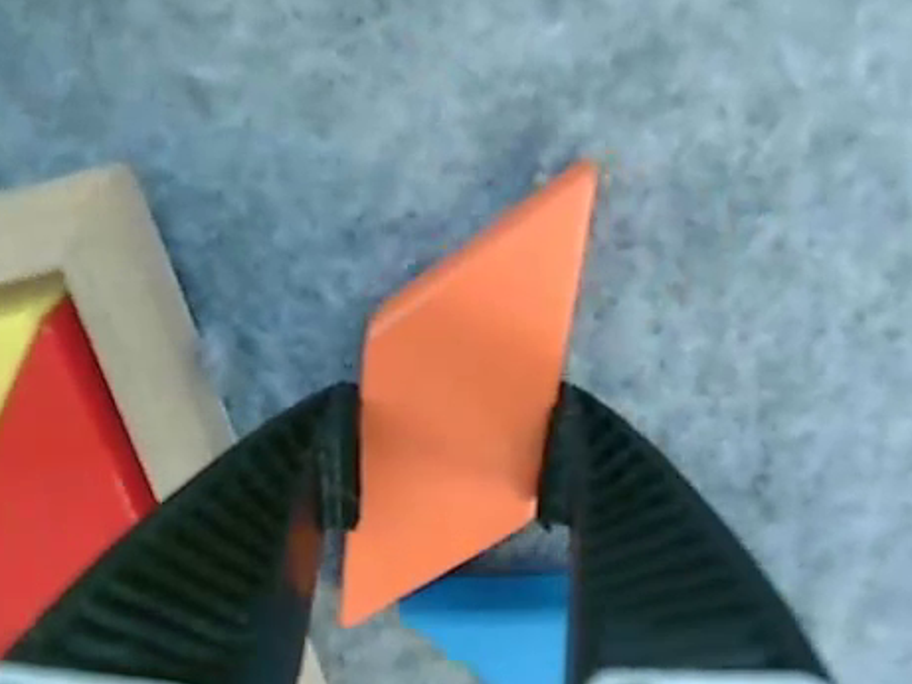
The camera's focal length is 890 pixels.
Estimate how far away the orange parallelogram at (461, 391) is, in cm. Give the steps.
Actual span ~ 2.4 cm
Endpoints: (363, 374), (551, 408)
Span in the image = sqrt((551 - 363)**2 + (408 - 374)**2) = 191 px
Distance from the camera = focal length * actual span / span in the image = 890 * 2.4 / 191 = 11.2 cm
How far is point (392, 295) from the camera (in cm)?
11.7
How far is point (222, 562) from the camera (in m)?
0.089
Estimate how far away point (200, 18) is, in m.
0.107
